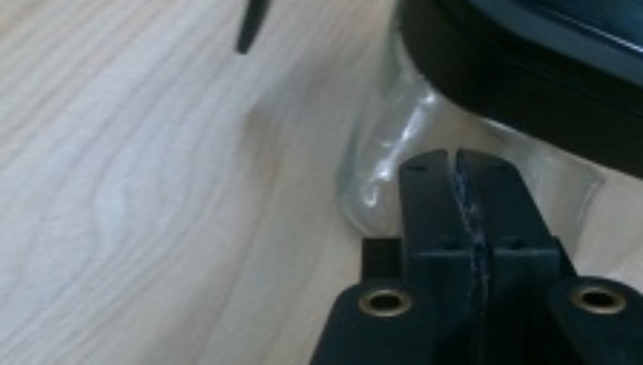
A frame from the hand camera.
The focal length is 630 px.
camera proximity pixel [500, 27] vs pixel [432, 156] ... pixel [500, 27]
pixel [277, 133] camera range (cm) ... 17.3
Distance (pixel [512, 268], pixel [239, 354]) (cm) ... 8.3
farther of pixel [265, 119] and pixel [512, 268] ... pixel [265, 119]
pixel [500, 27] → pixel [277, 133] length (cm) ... 9.4
